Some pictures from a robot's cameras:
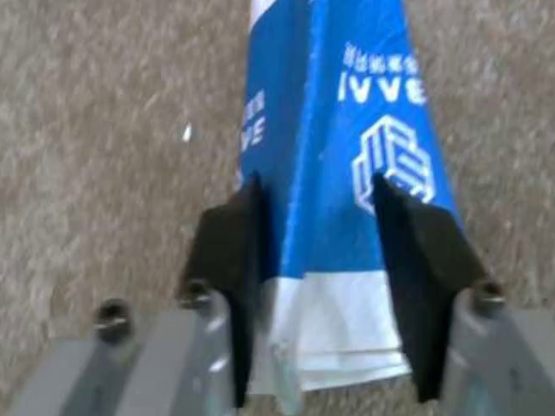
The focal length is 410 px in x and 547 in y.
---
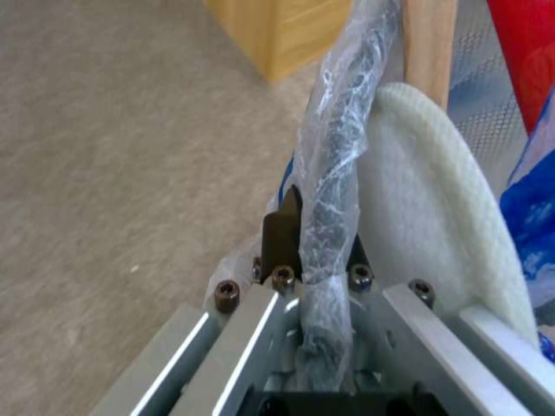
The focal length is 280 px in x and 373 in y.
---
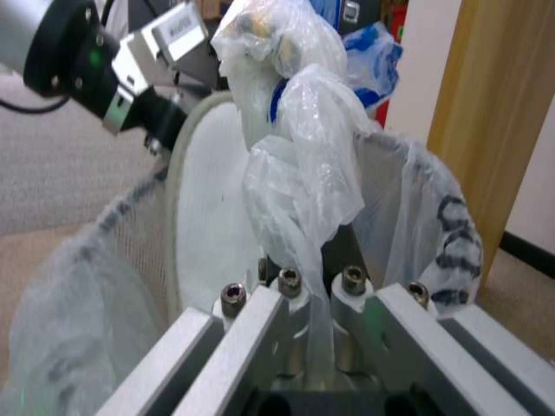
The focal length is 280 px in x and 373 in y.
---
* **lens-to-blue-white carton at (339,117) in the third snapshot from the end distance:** 5.5 in
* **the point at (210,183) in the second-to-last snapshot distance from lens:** 16.1 in
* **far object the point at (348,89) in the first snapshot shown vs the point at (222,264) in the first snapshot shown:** The point at (348,89) in the first snapshot shown
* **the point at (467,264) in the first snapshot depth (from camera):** 3.5 in
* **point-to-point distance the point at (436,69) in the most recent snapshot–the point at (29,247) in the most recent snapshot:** 51.7 in
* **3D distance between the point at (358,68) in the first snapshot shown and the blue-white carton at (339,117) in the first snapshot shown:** 0.7 in
